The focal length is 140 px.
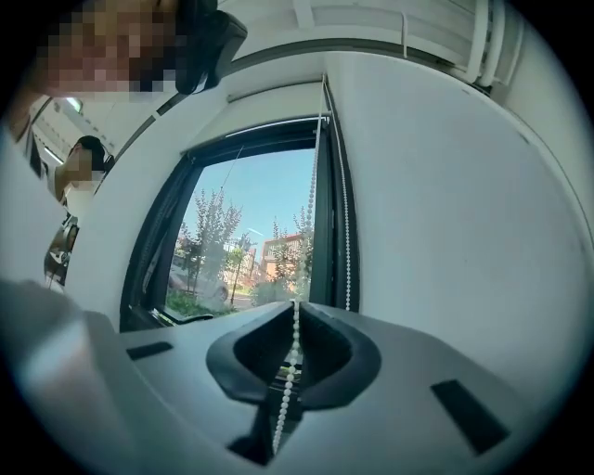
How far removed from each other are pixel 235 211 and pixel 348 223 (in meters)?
0.390

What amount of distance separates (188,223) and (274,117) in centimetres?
54.7

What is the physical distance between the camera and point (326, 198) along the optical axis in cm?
31.7

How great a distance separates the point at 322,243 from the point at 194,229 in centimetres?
50.7

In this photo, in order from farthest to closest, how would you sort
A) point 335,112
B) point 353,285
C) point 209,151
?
point 209,151, point 335,112, point 353,285

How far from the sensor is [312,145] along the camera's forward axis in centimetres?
46.1

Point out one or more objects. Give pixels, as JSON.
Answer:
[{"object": "bead chain", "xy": [294, 353]}]

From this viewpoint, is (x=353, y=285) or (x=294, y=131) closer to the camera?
(x=353, y=285)

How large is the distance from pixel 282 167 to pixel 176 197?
509mm

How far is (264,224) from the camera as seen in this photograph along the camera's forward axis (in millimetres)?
429

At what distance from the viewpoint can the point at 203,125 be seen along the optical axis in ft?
1.981

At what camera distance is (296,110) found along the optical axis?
0.436 metres

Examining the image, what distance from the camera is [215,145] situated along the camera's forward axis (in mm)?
507

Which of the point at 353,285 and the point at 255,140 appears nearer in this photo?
the point at 353,285

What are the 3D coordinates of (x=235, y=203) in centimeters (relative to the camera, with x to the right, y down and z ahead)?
(-22.8, -11.6, 48.3)

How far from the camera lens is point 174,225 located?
0.505 metres

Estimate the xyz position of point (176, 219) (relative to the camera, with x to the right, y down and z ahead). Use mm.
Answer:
(-539, -71, 514)

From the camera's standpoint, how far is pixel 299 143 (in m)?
0.463
